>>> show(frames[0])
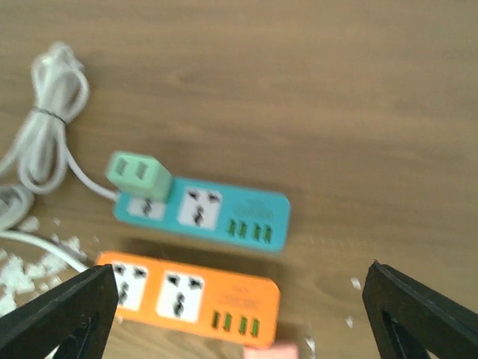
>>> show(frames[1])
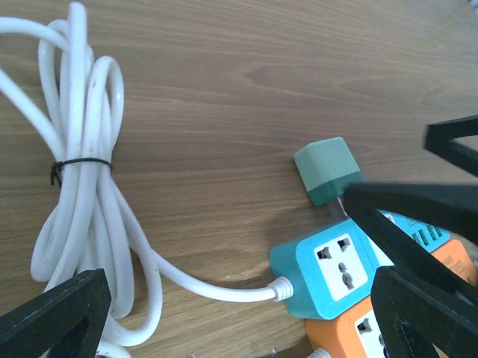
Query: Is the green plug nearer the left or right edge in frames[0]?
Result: left
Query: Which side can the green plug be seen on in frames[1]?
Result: right
